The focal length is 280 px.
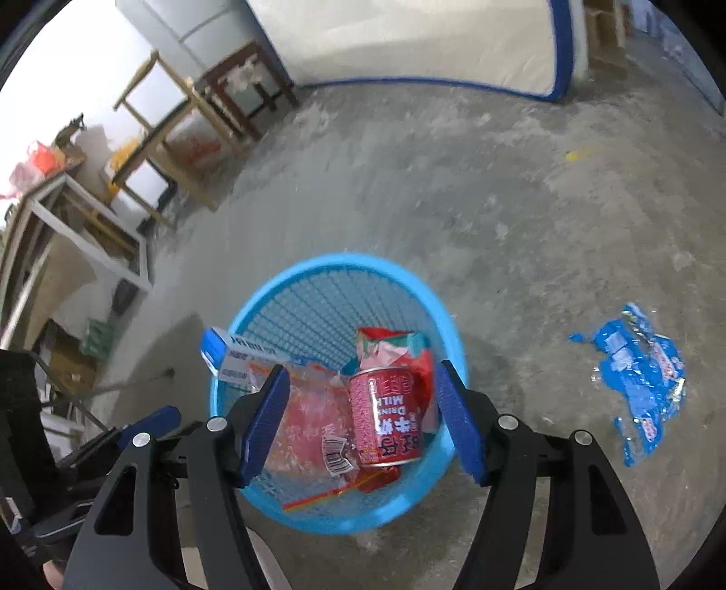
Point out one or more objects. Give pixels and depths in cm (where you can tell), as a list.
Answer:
- red drink can (385,416)
- blue mesh basket (345,265)
- crumpled blue wrapper (645,381)
- blue-and-white box (231,356): 22.3 cm

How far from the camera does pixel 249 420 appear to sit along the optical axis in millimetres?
77

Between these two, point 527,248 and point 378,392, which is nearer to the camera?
point 378,392

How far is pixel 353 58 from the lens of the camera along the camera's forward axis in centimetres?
84.7

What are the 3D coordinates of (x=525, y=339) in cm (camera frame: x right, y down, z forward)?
(23.1, 5.6, 33.9)

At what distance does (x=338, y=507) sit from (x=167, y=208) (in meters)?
1.72

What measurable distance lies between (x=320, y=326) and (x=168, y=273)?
3.005 ft

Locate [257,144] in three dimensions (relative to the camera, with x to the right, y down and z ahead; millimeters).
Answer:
(-463, -699, 1064)

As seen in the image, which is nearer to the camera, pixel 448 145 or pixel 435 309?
pixel 435 309

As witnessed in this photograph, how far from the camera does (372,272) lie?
236 millimetres

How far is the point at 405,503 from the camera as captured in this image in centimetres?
14.2

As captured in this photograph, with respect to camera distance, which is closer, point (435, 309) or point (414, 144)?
point (435, 309)

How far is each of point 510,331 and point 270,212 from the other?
0.67 metres

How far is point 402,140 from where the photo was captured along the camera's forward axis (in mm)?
647

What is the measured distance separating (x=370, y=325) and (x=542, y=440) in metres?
0.26

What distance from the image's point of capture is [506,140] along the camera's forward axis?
51.2 cm

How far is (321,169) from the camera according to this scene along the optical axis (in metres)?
0.73

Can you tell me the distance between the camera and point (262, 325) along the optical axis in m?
0.29
